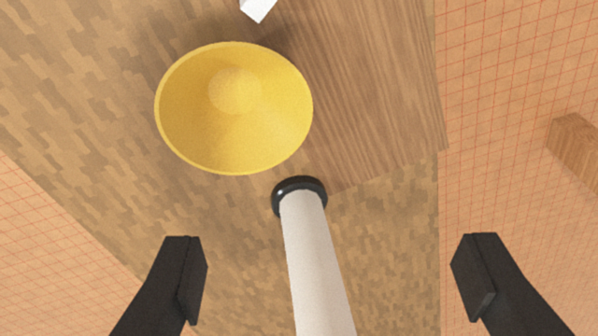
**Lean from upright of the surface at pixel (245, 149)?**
about 41 degrees

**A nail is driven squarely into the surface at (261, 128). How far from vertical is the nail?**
about 48 degrees

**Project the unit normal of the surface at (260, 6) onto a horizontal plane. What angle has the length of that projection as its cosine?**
about 90 degrees

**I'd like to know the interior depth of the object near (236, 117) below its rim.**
about 57 mm

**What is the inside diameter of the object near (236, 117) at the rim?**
about 165 mm

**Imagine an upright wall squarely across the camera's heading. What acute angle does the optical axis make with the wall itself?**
about 42 degrees

